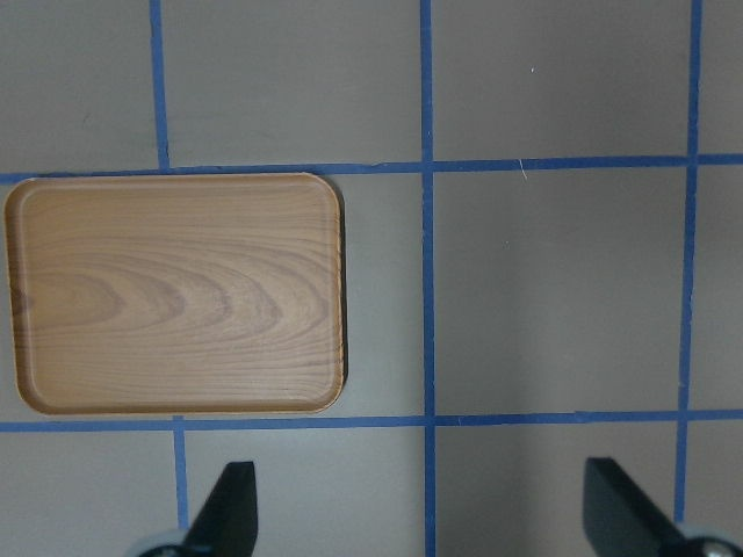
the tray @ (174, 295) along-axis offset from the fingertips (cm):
34.9
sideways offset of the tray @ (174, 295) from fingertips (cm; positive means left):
20.4
